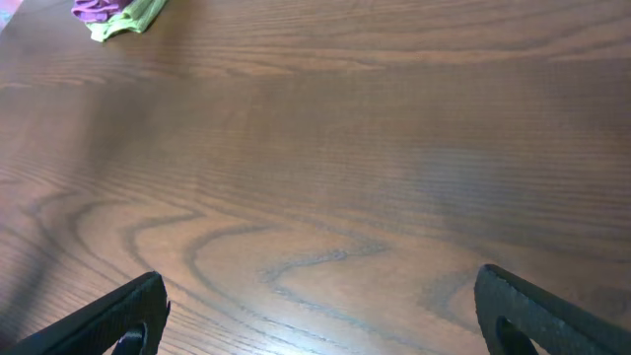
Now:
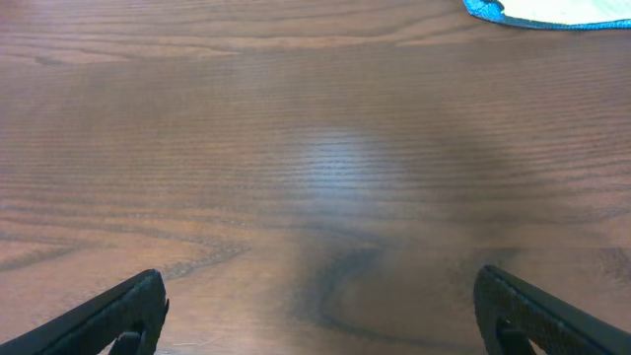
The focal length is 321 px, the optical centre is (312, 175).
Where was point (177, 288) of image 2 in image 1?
[336, 268]
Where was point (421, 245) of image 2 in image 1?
[541, 271]
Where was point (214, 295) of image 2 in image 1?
[362, 278]
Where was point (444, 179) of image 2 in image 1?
[576, 214]
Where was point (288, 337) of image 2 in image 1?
[416, 320]
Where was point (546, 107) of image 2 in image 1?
out of view
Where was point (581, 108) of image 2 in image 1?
out of view
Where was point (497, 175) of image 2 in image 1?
out of view
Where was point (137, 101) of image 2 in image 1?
[301, 111]
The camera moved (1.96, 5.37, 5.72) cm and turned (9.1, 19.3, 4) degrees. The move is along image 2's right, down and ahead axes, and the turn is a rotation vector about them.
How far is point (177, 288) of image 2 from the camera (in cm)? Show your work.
Same point in image 1: (336, 268)
Lens distortion: small
Corrected for the turn = (336, 268) rotated by (-9.1, -19.3, -4) degrees = (233, 333)
Parallax in x = 233 − 177 = 56 px
Pixels from centre = 233 − 312 = -79 px
Depth = (focal length × move right − pixels from centre × move ahead) / parallax = (321 × 1.96 − (-79) × 5.72) / 56 = (629.16 − (-451.88)) / 56 = 1081.04 / 56 = 19.3 cm
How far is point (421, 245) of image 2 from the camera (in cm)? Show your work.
Same point in image 1: (541, 271)
Lens distortion: small
Corrected for the turn = (541, 271) rotated by (-9.1, -19.3, -4) degrees = (419, 298)
Parallax in y = 298 − 245 = 53 px
Pixels from centre = 298 − 175 = 123 px
Depth = (focal length × move down − pixels from centre × move ahead) / parallax = (321 × 5.37 − 123 × 5.72) / 53 = (1723.77 − 703.56) / 53 = 1020.21 / 53 = 19.2 cm
